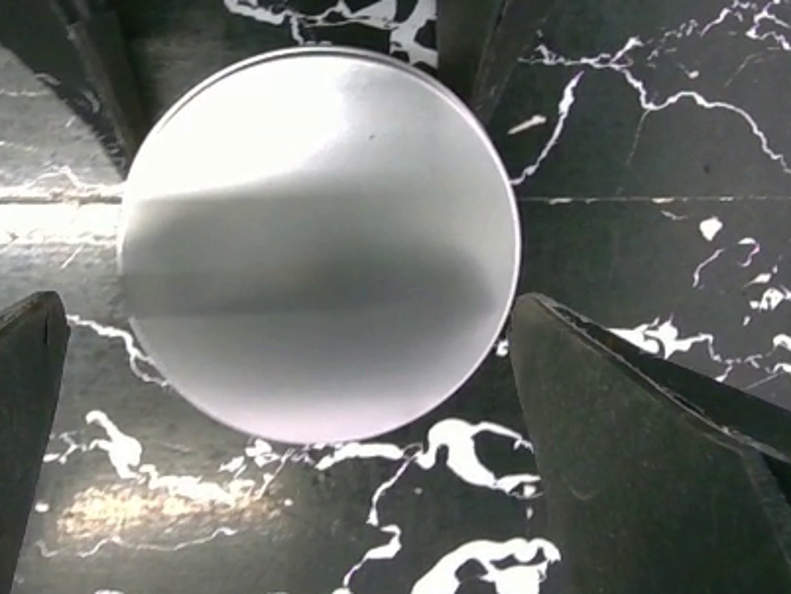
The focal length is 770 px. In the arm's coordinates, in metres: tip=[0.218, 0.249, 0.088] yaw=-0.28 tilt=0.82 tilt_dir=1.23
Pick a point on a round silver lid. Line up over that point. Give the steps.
Round silver lid: at (319, 242)
Where the gripper would land: (284, 306)
Gap right in the image ~ 0.008 m
Gap up in the image ~ 0.013 m
Image right, in the arm's axes = (cos(yaw), sin(yaw)) = (cos(-0.28), sin(-0.28)) = (0.961, -0.276)
Image up, in the arm's axes = (-sin(yaw), cos(yaw)) = (0.276, 0.961)
Move = gap right * image right + gap up * image up = 0.008 * (0.961, -0.276) + 0.013 * (0.276, 0.961) = (0.011, 0.010) m
Goal = tip + move = (0.218, 0.249) + (0.011, 0.010) = (0.229, 0.259) m
Distance to move = sqrt(0.011**2 + 0.010**2) = 0.015 m
Lined up before the move (within 0.02 m)? 0.015 < 0.02, so yes
